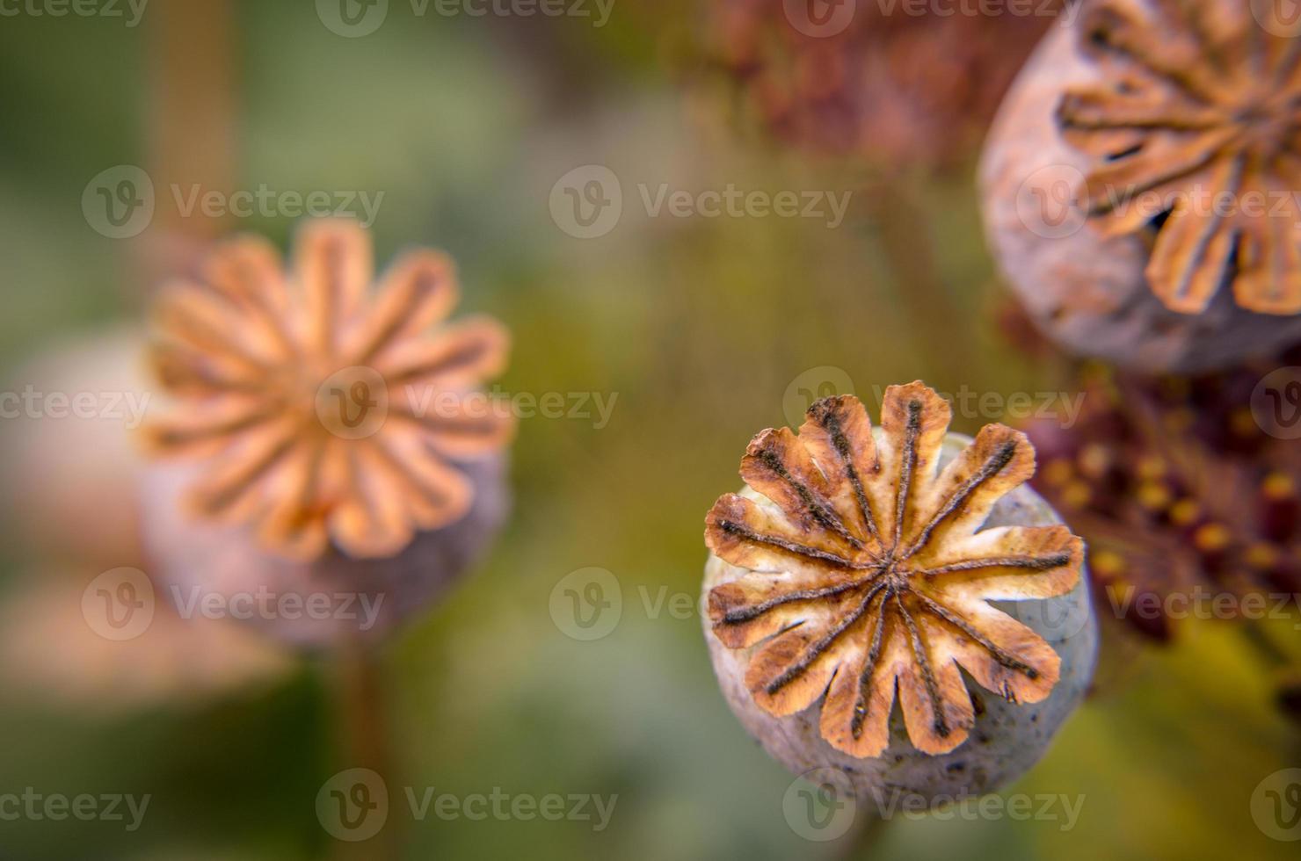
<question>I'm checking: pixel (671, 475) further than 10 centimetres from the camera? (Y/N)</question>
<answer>Y.</answer>
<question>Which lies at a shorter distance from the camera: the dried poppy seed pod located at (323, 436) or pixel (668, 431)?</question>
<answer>The dried poppy seed pod located at (323, 436).</answer>
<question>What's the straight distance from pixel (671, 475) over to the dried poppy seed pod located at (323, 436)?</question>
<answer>~7.5 centimetres.</answer>
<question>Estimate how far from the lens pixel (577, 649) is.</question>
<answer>~21.1 centimetres.</answer>
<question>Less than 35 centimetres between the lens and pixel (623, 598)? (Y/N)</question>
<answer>Y.</answer>
